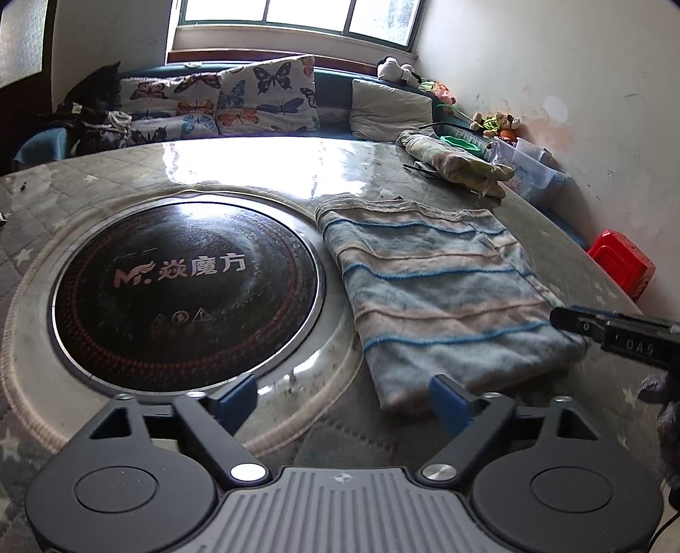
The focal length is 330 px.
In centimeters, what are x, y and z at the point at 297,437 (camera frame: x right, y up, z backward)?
(-2.3, -8.6, -15.9)

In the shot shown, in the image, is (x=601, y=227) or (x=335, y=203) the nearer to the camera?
(x=335, y=203)

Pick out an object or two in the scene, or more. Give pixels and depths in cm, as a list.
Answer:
- striped towel (435, 293): 24.4 cm
- round induction hob (183, 285): 23.5 cm

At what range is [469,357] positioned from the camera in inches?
7.69

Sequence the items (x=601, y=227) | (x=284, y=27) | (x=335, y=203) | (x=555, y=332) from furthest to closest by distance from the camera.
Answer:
1. (x=284, y=27)
2. (x=601, y=227)
3. (x=335, y=203)
4. (x=555, y=332)

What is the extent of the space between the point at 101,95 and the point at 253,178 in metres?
1.659

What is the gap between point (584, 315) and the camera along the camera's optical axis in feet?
0.609

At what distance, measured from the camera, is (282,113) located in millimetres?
1686

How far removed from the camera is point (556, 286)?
344 millimetres

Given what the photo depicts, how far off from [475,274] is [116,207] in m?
0.371

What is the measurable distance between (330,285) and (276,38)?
2663 mm

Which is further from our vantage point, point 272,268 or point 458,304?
point 272,268

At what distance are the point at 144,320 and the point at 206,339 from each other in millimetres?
51

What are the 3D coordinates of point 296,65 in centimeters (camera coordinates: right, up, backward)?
(-25.5, 122.3, -160.4)

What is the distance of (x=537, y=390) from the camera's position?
21.1 centimetres

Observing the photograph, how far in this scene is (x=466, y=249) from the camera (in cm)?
28.9

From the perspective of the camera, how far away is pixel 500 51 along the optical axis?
1.723m

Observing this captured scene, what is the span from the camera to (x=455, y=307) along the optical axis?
0.769 ft
